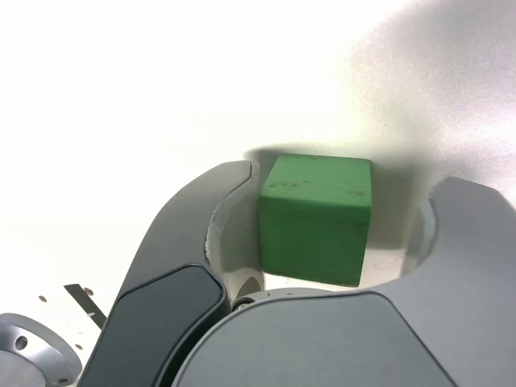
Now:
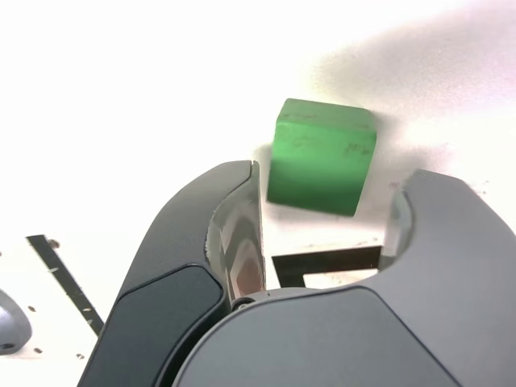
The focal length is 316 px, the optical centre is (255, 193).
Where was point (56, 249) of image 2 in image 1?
[90, 296]
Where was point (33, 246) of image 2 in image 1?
[71, 293]
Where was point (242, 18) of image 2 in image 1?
[228, 74]
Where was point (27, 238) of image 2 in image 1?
[65, 286]
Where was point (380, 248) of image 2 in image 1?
hidden
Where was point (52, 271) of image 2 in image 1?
[90, 315]
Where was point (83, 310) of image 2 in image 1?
hidden
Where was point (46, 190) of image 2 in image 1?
[73, 245]
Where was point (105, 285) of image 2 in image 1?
hidden
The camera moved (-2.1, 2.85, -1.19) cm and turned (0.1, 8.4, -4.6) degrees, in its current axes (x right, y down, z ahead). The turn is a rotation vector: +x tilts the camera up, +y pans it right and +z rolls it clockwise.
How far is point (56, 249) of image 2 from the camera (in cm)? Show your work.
Same point in image 1: (90, 296)
Lens distortion: small
With the camera's turn undone = (90, 296) rotated by (-0.1, -8.4, 4.6) degrees = (17, 290)
Disparity in y = 290 - 249 = 41 px
Pixels from centre = 290 - 193 = 97 px
Depth = (focal length * move down - pixels from centre * move ahead) / disparity = (316 * 2.85 - 97 * (-1.19)) / 41 = (900.6 - (-115.43)) / 41 = 1016.03 / 41 = 24.8 cm
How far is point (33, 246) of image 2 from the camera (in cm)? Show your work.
Same point in image 1: (71, 293)
Lens distortion: small
With the camera's turn undone = (71, 293) rotated by (-0.1, -8.4, 4.6) degrees = (-6, 286)
Disparity in y = 286 - 246 = 40 px
Pixels from centre = 286 - 193 = 93 px
Depth = (focal length * move down - pixels from centre * move ahead) / disparity = (316 * 2.85 - 93 * (-1.19)) / 40 = (900.6 - (-110.67)) / 40 = 1011.27 / 40 = 25.3 cm
